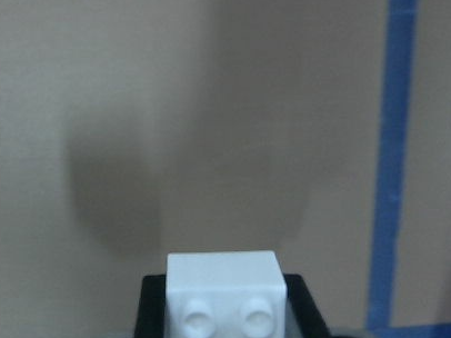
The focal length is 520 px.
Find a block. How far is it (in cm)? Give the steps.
Pixel: (224, 334)
Opposite edges: (167, 319), (284, 319)
Size in pixels = 284 - 167 = 117 px
Real size ≈ 3.2 cm
Depth = focal length × real size / size in pixels = 520 × 3.2 / 117 = 14.2 cm
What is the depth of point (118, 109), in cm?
16.9
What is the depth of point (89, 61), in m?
0.17
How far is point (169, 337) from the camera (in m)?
0.14
